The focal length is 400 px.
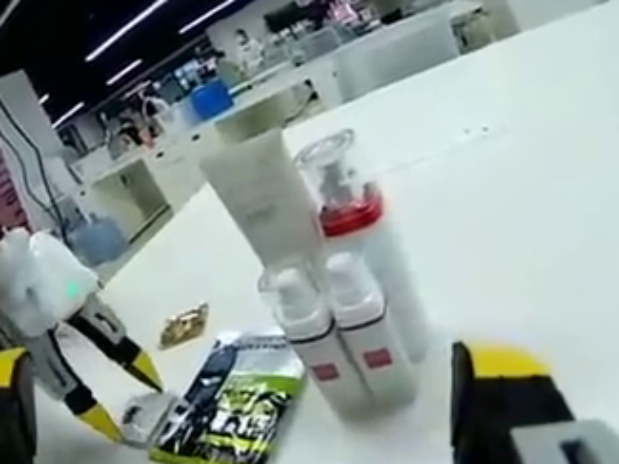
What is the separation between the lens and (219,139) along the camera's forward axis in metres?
2.73

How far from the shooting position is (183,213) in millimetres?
900

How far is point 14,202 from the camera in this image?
55.0 centimetres

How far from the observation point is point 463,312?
292mm

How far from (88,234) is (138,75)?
2519mm

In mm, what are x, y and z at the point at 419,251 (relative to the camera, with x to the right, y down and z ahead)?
(110, 22, 388)

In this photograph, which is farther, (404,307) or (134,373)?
(134,373)

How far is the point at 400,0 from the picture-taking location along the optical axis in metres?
3.41

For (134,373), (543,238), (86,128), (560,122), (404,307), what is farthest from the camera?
(86,128)

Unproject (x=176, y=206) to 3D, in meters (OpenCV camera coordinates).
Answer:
(-1.085, -0.200, 3.138)

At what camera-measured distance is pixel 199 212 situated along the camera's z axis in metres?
0.87

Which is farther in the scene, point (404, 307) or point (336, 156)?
point (404, 307)

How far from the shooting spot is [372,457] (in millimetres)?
221

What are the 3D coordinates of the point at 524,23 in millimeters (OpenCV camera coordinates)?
(1482, -1268, 2090)

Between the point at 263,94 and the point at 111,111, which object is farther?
the point at 111,111

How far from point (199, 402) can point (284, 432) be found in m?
0.10

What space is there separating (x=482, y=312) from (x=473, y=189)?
19.2 centimetres

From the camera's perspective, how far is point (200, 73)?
4.72 metres

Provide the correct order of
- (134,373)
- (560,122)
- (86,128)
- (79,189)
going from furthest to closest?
(86,128)
(79,189)
(560,122)
(134,373)

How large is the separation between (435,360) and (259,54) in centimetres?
508.6

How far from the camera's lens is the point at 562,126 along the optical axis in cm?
43.1

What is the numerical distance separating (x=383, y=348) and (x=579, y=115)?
1.421 feet

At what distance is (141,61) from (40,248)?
5.28 m
